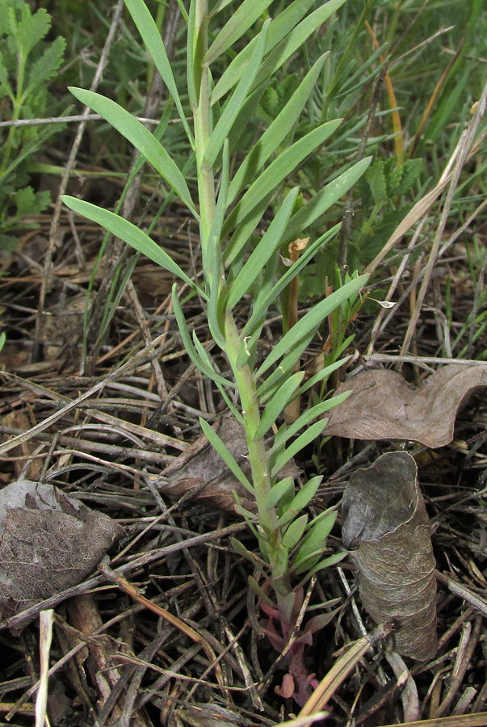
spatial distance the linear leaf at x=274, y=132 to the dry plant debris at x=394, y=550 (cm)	10
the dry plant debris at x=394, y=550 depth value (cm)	20
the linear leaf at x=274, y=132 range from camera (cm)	18
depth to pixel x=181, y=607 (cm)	23
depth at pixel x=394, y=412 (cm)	25
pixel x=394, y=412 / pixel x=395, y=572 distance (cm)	6
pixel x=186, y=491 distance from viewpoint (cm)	24
